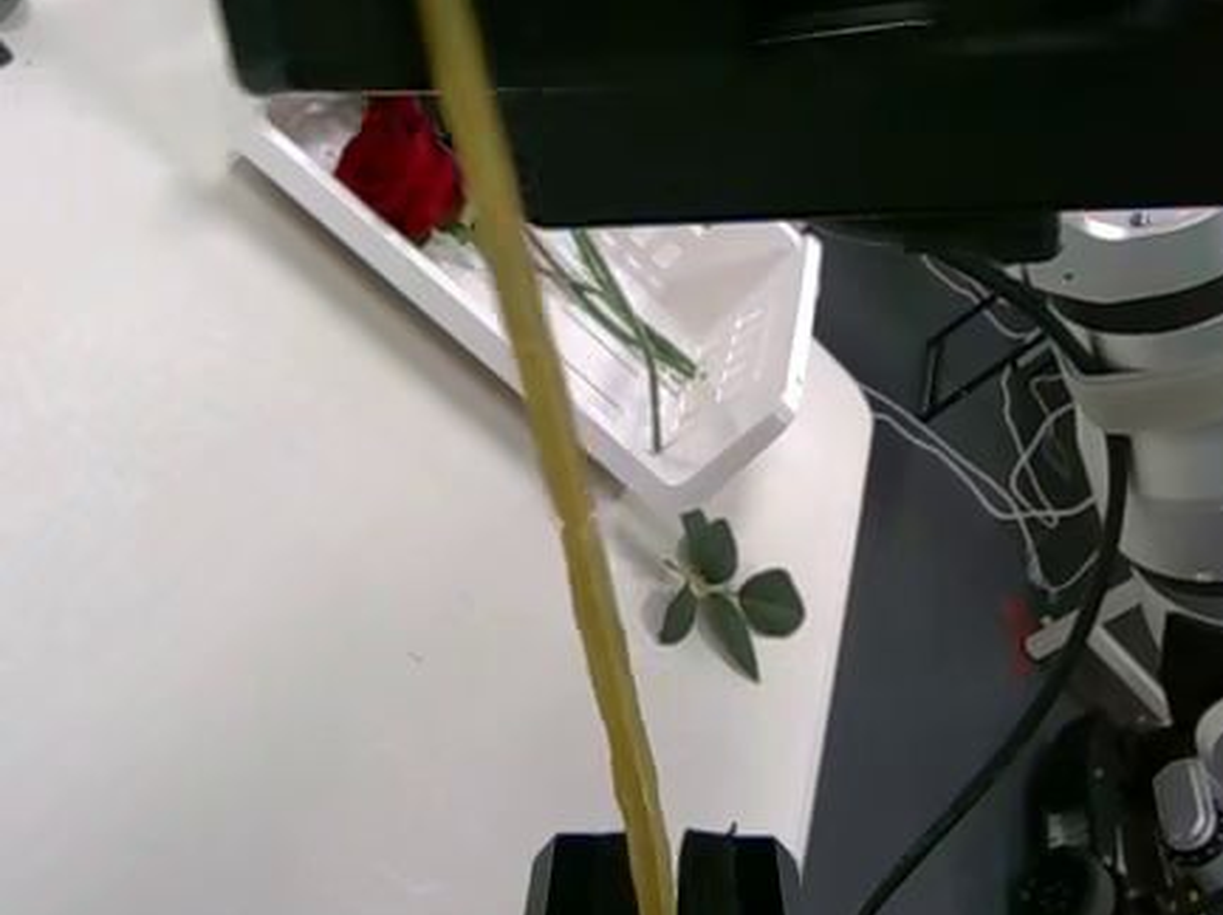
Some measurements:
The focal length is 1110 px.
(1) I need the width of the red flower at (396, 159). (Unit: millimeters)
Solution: 74 millimeters
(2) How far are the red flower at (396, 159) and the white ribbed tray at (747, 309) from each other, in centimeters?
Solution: 31.0 centimeters
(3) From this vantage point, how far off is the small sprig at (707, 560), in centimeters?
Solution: 70.2 centimeters
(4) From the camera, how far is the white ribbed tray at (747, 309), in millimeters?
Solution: 840 millimeters
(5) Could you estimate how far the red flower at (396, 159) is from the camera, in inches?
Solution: 24.8 inches
